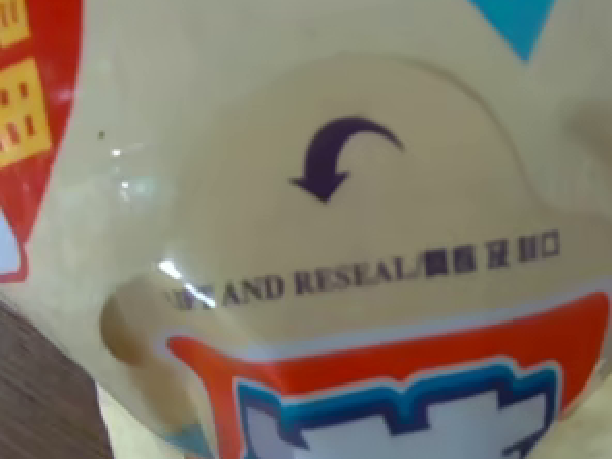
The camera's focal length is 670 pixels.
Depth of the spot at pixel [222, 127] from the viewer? 0.054 meters
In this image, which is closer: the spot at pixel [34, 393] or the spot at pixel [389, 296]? The spot at pixel [389, 296]
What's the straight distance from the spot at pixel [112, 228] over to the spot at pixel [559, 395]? 0.041 meters
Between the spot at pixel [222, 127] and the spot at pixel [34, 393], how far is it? 0.086 meters
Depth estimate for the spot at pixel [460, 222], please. 0.052 meters
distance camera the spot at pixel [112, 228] 0.057 meters
